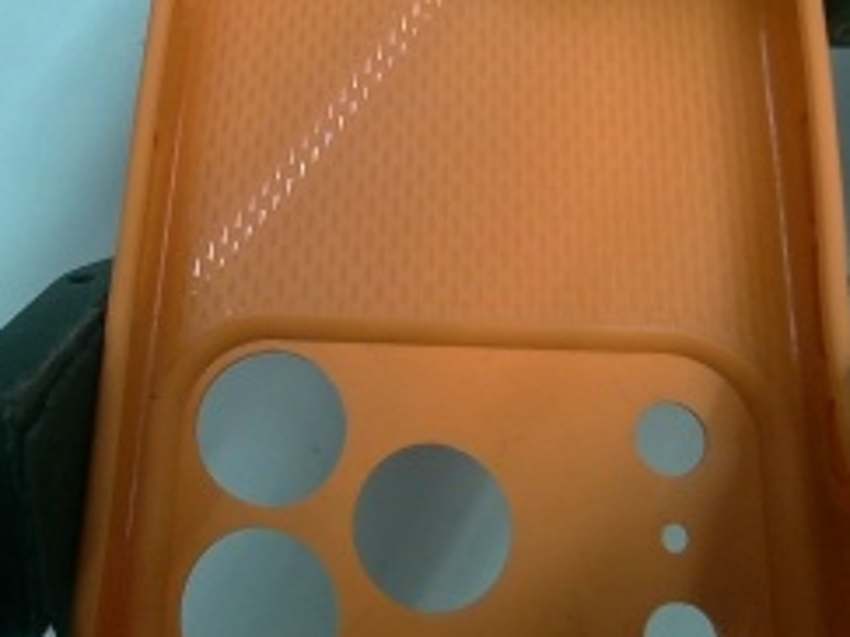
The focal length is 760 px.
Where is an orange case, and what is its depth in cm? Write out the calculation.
Pixel: (487, 173)
Edges: (122, 248), (846, 245)
Size in the image = sqrt((846 - 122)**2 + (248 - 245)**2) = 724 px
Physical size ~ 7.2 cm
Depth = focal length * physical size / size in the image = 760 * 7.2 / 724 = 7.6 cm
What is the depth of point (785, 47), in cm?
8.7
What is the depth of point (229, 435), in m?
0.155
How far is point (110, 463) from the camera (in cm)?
7.2
